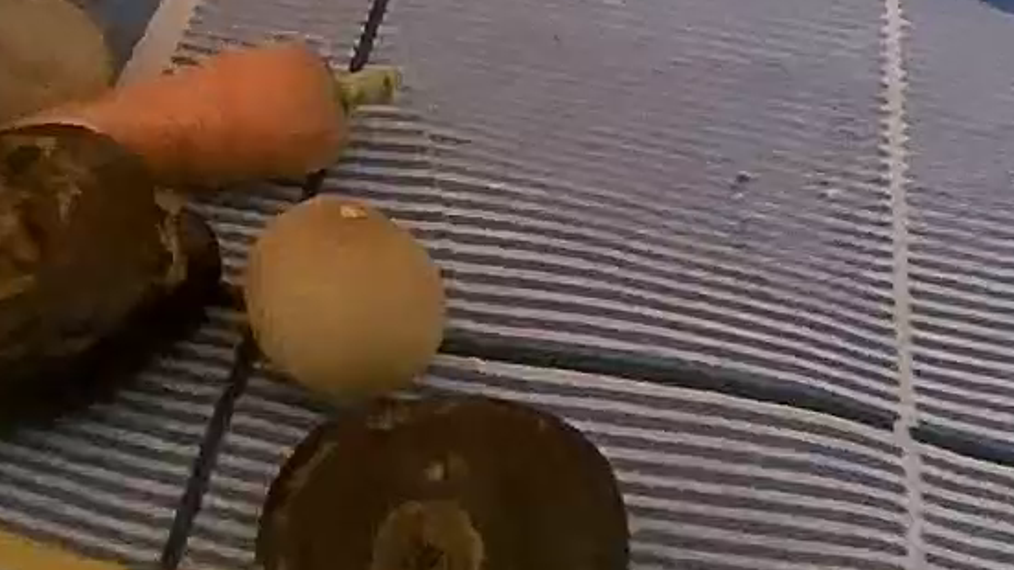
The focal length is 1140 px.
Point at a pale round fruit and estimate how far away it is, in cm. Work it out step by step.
Location: (346, 291)
Endpoints: (255, 241), (431, 358)
Apparent size = √((431 - 255)² + (358 - 241)²) = 211 px
Real size ≈ 2.7 cm
Depth = focal length × real size / apparent size = 1140 × 2.7 / 211 = 14.6 cm
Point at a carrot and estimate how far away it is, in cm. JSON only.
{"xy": [234, 118], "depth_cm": 15.9}
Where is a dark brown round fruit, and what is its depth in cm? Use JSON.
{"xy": [448, 541], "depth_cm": 11.6}
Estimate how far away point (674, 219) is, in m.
0.17
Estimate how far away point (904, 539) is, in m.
0.14
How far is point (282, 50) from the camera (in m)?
0.17
